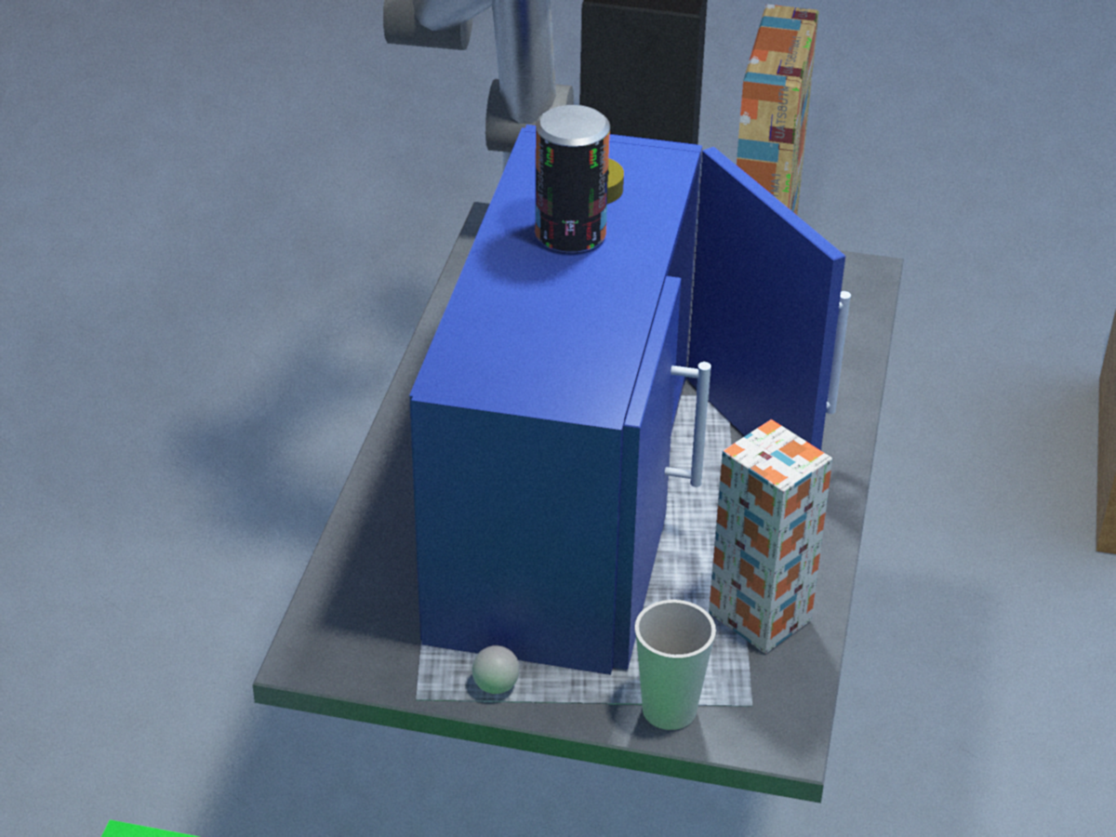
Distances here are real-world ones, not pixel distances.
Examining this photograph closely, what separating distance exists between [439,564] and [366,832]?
1039 mm

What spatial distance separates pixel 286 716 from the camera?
2.876m

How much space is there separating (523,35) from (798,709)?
75.2 centimetres

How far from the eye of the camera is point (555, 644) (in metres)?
1.818

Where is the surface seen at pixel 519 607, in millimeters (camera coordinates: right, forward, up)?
(-35, 1798, -170)

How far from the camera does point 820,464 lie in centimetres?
175.0

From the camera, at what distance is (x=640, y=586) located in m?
1.834

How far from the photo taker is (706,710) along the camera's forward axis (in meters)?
1.800

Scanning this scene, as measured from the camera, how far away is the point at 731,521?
179.9cm

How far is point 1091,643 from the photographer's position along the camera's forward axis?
3008 mm

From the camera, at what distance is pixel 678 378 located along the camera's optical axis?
84.46 inches

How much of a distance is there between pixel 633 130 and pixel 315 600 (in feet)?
6.239

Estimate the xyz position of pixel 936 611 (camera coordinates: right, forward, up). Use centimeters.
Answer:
(57.6, 305.5, -29.4)

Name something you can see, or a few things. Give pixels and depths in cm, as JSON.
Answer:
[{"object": "cup", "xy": [672, 660], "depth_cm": 170.8}, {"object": "can", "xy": [571, 179], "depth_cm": 178.0}]

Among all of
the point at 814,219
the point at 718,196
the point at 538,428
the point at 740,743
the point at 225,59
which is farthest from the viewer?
the point at 225,59

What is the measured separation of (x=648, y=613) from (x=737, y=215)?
43.3cm

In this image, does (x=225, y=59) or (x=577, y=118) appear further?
(x=225, y=59)

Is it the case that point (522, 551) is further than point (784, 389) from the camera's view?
No
